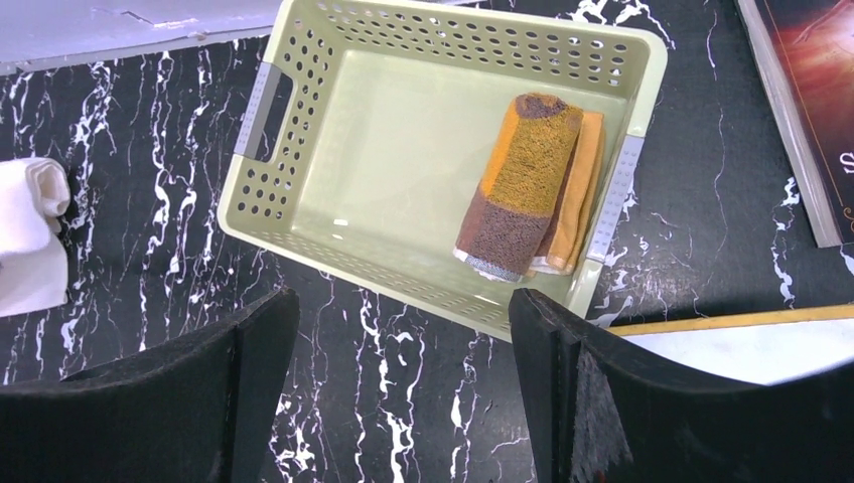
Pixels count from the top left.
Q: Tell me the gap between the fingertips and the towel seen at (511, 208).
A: My estimate: 17.1 centimetres.
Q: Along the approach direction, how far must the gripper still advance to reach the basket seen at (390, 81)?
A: 29.9 centimetres from the fingertips.
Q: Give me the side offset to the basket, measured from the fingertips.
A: Looks like 2.1 centimetres left.
